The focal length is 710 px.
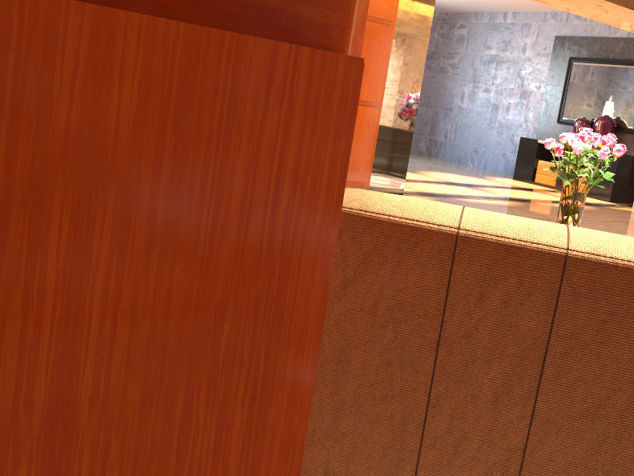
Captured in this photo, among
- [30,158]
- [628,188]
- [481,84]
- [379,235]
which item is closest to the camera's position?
[30,158]

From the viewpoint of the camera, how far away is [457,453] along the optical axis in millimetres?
1066

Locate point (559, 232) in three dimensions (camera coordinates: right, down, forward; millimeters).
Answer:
(331, -8, 966)

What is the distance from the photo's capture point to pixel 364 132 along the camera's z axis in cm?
693

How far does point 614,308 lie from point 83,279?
763mm

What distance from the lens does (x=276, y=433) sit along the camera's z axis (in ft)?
1.60

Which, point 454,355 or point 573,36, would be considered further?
point 573,36

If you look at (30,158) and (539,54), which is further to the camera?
(539,54)

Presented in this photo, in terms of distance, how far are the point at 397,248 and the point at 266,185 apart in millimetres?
586

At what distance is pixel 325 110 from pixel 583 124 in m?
13.7

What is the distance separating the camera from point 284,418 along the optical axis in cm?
49

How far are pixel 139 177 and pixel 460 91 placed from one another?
16.6 m

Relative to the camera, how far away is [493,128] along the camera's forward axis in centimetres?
1548

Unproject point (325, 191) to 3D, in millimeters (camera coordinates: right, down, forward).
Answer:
(6, -30, 461)

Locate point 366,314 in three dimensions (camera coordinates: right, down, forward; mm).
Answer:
(72, 110, 1042)

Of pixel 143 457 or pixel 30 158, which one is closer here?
pixel 30 158

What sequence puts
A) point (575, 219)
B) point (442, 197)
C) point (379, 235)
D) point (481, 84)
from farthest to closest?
point (481, 84) → point (442, 197) → point (575, 219) → point (379, 235)

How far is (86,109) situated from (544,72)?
15163mm

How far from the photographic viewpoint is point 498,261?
97 centimetres

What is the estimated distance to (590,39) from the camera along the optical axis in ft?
44.1

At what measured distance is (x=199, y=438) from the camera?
45 centimetres

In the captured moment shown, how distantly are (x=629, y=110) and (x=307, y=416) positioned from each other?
13763mm

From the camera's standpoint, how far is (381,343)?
1048 millimetres
